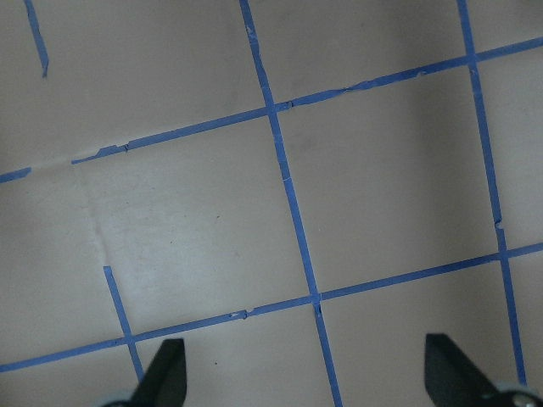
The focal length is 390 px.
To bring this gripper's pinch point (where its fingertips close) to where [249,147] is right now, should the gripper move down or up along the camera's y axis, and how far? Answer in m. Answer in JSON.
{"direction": "up", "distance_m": 0.125}

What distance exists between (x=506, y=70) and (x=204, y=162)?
370 millimetres

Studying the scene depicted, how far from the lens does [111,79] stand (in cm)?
46.6

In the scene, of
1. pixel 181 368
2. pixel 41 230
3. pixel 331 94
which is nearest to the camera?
pixel 181 368

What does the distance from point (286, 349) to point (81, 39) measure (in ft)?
1.50

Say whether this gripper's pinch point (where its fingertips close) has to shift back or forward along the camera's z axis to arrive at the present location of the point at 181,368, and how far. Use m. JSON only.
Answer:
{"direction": "back", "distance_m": 0.019}

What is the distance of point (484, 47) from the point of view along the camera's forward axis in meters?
0.45

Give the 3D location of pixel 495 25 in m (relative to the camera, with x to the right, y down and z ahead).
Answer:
(0.255, -0.204, 0.449)

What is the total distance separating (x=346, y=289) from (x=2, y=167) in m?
0.45

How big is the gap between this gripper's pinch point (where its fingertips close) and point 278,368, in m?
0.39

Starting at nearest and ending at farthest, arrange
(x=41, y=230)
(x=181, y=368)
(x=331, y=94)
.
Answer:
(x=181, y=368), (x=331, y=94), (x=41, y=230)

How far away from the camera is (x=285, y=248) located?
0.49 metres

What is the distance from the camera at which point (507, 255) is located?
489mm

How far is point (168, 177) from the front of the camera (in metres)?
0.48

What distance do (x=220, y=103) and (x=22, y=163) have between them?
25.5cm

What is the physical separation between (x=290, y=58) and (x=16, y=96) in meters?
0.33

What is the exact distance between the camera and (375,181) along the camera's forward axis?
479 mm

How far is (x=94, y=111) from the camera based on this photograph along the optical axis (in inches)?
18.59

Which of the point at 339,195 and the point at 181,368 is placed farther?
the point at 339,195

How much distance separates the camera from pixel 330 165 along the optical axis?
0.48 metres

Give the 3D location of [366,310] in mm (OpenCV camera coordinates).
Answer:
(118, 137, 504)

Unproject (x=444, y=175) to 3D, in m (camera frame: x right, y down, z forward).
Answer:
(0.206, -0.034, 0.476)

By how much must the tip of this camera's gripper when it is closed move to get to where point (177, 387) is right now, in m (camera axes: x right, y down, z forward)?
(-0.044, 0.006, -0.025)

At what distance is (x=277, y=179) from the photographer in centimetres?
48.0

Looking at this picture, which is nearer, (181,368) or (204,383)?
(181,368)

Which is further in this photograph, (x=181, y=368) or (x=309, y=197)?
(x=309, y=197)

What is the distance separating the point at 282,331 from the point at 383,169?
0.798ft
